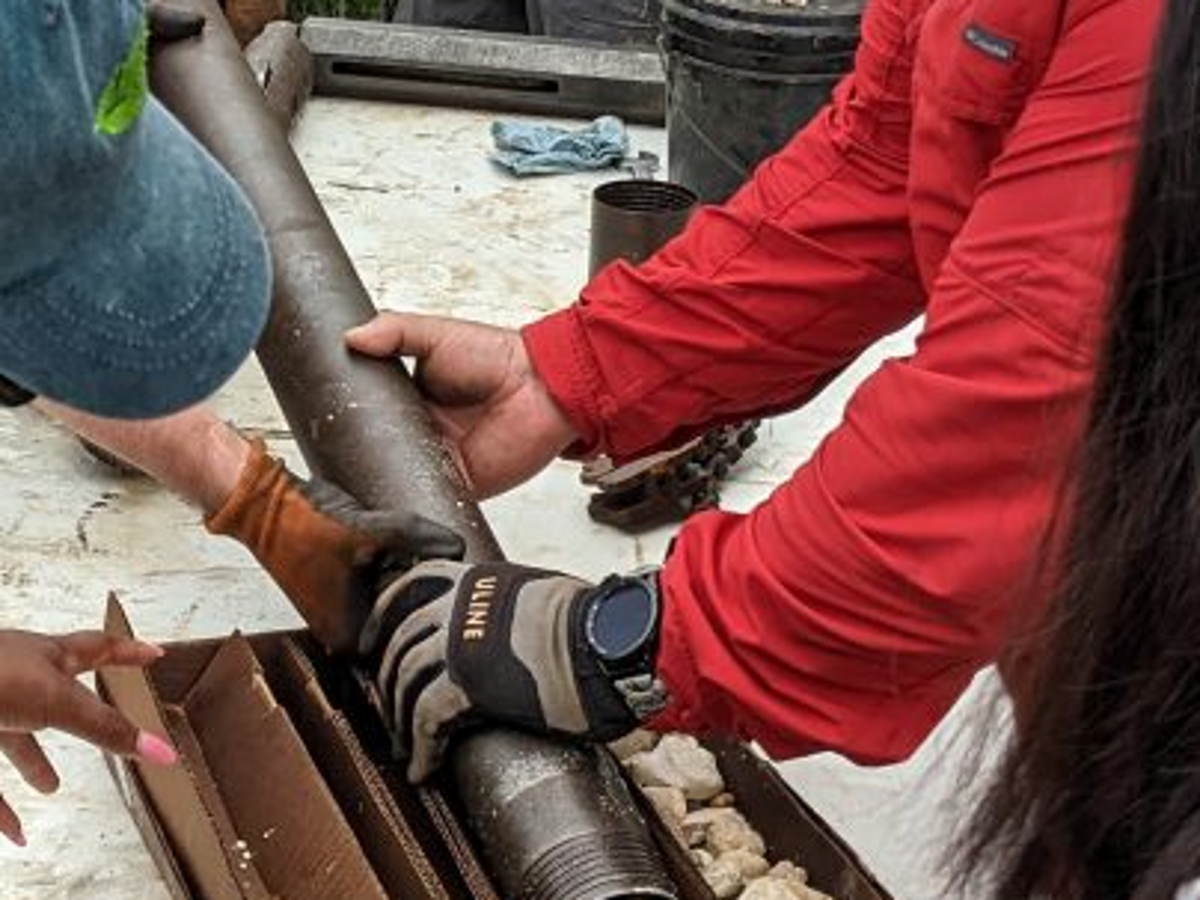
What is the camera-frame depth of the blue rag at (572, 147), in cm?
430.9
